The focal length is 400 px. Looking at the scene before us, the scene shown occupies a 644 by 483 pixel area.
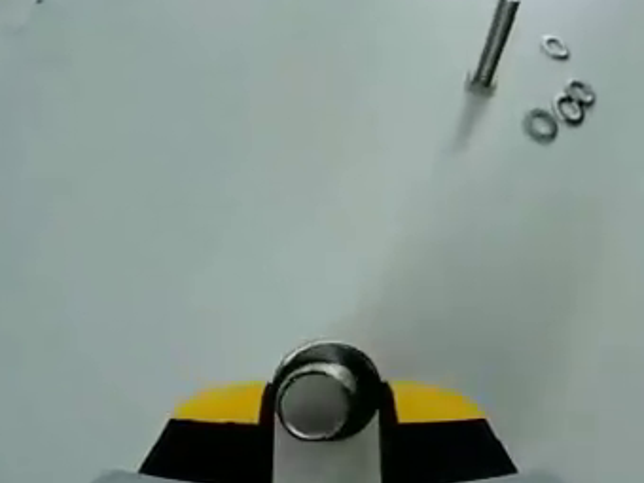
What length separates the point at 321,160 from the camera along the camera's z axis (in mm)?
180

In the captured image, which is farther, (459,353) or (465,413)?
(459,353)

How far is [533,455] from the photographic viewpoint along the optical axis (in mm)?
132

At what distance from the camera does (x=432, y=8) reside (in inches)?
8.06

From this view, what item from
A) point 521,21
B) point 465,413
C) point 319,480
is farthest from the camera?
point 521,21

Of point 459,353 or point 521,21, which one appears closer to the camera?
point 459,353

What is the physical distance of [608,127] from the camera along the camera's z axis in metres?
0.171

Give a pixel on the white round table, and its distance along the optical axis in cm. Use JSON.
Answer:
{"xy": [163, 124], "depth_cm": 19.5}

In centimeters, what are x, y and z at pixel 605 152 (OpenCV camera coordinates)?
(14.8, -4.3, 16.8)

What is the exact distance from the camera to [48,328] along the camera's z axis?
16.7 centimetres

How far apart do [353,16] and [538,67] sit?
0.112m

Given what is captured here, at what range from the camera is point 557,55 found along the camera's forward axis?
188 millimetres

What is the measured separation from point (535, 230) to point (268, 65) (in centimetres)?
15.9

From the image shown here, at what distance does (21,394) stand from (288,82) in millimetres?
221

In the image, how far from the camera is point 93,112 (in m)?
0.204

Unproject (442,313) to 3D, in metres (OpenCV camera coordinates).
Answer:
(0.048, 0.029, 0.155)

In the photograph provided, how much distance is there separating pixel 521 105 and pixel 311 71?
11.2 cm

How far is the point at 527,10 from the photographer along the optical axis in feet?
0.658
